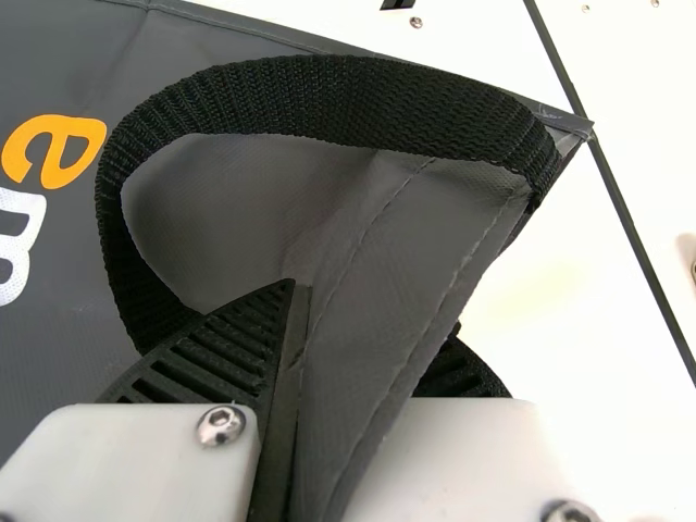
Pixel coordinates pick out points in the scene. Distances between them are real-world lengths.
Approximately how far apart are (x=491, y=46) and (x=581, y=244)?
238mm

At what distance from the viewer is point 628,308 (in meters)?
0.44

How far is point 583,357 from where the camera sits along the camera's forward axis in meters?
0.41

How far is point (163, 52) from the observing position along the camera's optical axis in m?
0.33

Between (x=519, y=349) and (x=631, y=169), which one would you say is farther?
(x=631, y=169)

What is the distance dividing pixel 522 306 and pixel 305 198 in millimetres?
271

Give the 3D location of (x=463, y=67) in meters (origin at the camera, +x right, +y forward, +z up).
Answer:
(0.123, 0.449, 0.198)

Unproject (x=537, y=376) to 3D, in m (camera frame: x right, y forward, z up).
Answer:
(0.178, 0.394, -0.115)

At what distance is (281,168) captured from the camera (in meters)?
0.24

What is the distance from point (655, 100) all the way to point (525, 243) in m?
0.30

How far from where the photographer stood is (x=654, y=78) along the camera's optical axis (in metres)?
0.54

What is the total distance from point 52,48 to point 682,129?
676 millimetres

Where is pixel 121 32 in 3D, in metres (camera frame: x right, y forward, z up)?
(-0.178, 0.329, 0.174)

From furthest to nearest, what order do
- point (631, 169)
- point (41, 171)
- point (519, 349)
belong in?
point (631, 169) > point (519, 349) > point (41, 171)

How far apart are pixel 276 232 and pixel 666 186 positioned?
50.0 centimetres

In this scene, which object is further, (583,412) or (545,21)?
(545,21)

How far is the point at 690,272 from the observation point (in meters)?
0.48

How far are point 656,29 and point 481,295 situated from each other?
1.581ft

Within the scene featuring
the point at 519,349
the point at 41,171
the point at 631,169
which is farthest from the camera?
the point at 631,169

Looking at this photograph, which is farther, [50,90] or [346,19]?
[346,19]

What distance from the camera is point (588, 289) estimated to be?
435mm

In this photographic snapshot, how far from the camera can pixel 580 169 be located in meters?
0.47

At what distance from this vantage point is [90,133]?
0.963ft
